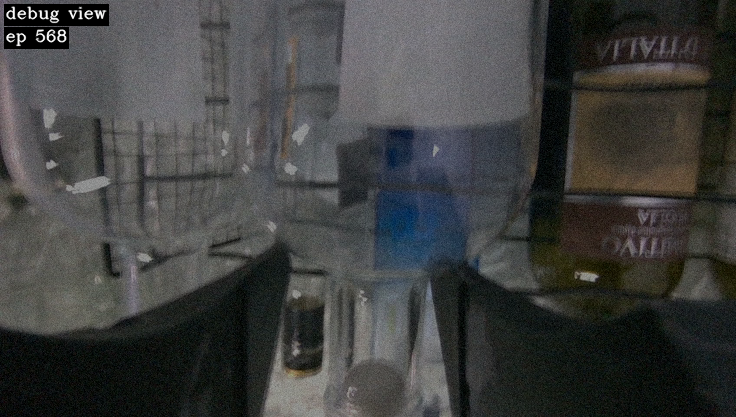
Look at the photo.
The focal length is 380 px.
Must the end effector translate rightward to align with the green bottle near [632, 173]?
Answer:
yes
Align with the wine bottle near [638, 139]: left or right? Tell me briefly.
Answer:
Confirmed: right.
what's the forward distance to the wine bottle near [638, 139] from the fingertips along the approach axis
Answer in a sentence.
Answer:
It's 45 mm.
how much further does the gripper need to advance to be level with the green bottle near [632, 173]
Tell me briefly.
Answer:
36 mm or so.
